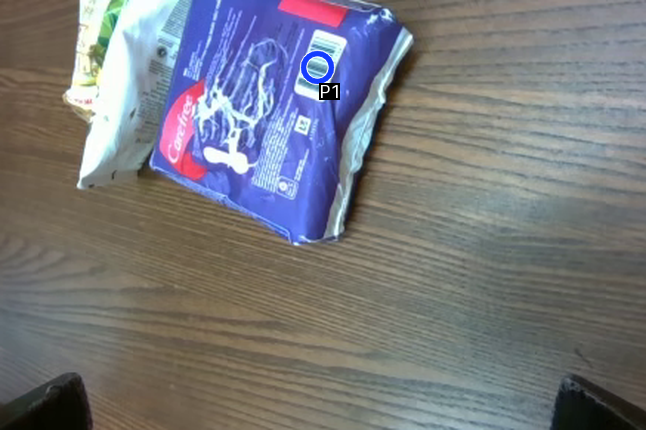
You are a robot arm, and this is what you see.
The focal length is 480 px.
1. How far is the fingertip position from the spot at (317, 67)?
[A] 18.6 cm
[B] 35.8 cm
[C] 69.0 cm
A
